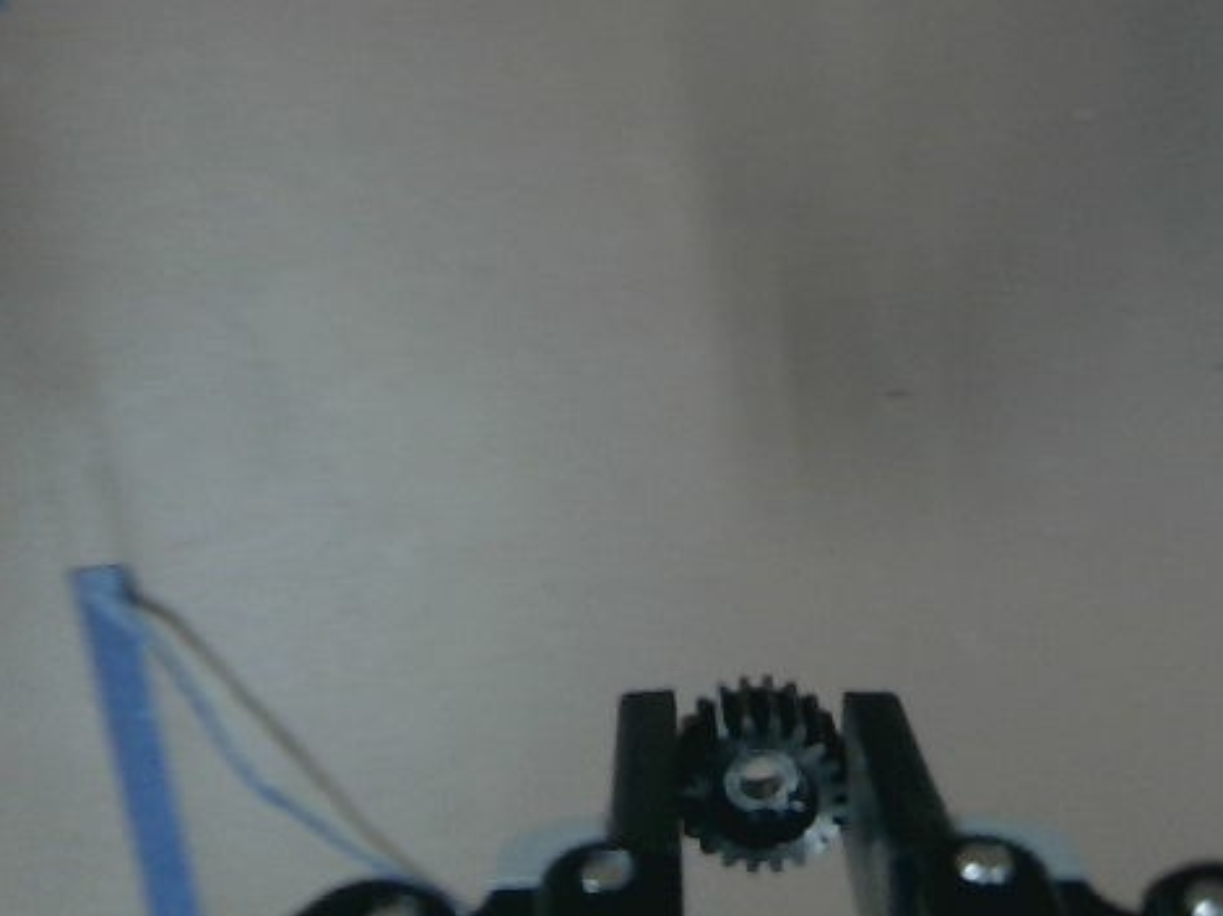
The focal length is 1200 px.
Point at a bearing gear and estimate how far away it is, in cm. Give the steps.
Pixel: (763, 794)
Endpoints: (754, 686), (769, 865)
Apparent span = √((769 − 754)² + (865 − 686)²) = 180 px
Real span ≈ 2.1 cm
Distance from the camera = focal length × real span / apparent span = 1200 × 2.1 / 180 = 14.0 cm
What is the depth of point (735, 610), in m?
0.237
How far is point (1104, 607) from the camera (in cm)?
24.2
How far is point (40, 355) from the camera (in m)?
0.220
